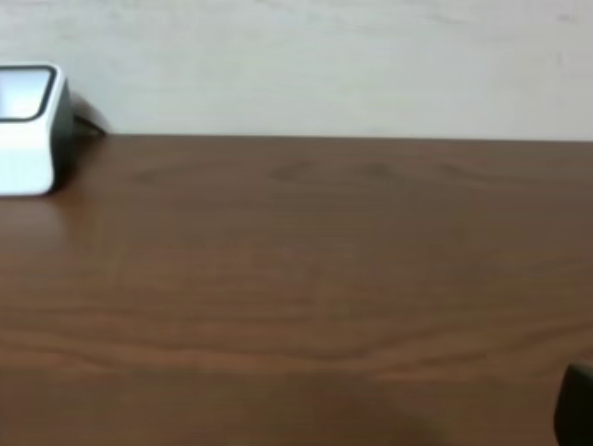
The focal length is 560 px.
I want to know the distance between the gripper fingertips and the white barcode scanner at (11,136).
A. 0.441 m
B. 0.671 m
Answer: A
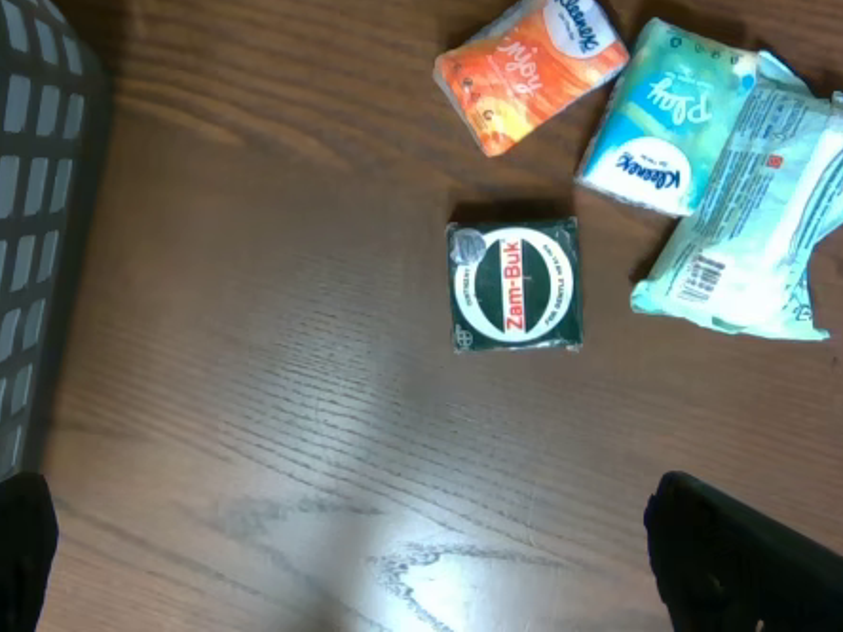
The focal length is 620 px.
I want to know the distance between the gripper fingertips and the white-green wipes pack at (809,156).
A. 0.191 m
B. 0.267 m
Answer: B
